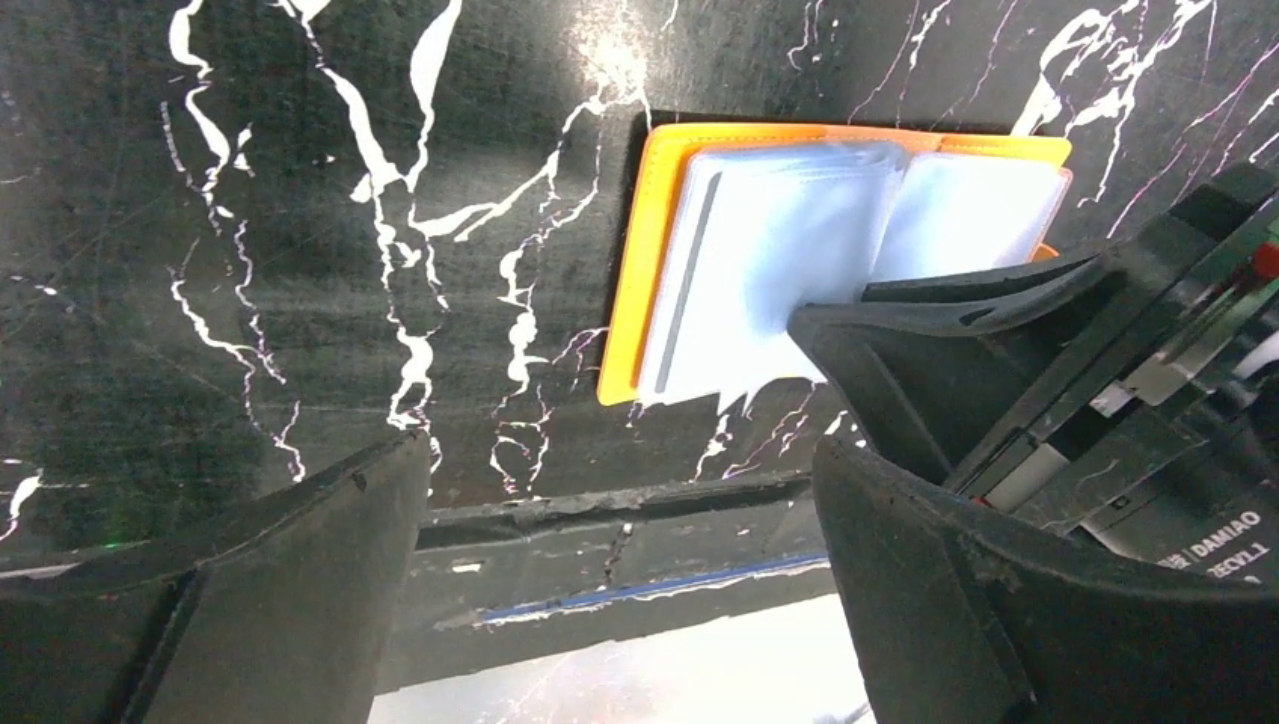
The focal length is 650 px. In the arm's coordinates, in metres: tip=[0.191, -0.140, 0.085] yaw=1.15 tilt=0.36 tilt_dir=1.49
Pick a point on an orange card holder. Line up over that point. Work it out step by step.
Orange card holder: pixel (652, 257)
Where the gripper would land: (543, 276)
Gap right in the image ≈ 0.034 m
Gap up in the image ≈ 0.001 m
Image right, in the arm's axes = (cos(yaw), sin(yaw)) = (cos(1.15), sin(1.15)) = (0.408, 0.913)
Image up, in the arm's axes = (-sin(yaw), cos(yaw)) = (-0.913, 0.408)
Move = gap right × image right + gap up × image up = 0.034 × (0.408, 0.913) + 0.001 × (-0.913, 0.408) = (0.013, 0.031) m
New position = tip + move = (0.191, -0.140) + (0.013, 0.031) = (0.204, -0.109) m
Length of the move = √(0.013² + 0.031²) = 0.034 m
Lined up already (within 0.02 m)? 0.034 ≥ 0.02, so no
